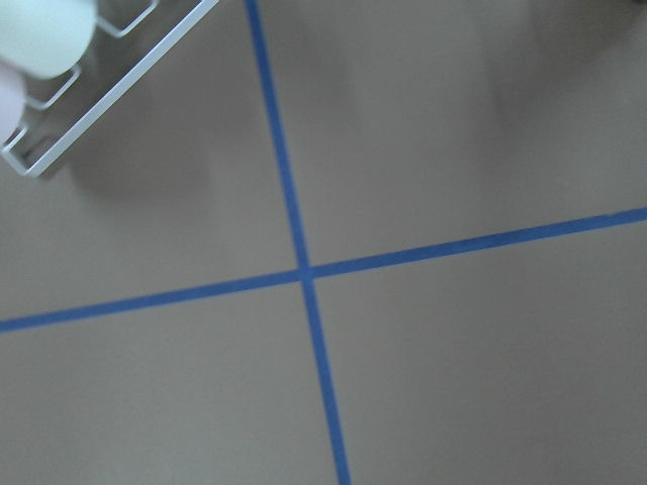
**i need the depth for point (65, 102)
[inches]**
15.1 inches

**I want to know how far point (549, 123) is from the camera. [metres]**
0.358 metres

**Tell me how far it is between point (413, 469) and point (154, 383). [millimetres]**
215 millimetres

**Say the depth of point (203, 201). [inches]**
14.8 inches

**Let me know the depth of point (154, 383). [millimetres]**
378 millimetres

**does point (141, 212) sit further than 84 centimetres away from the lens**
No

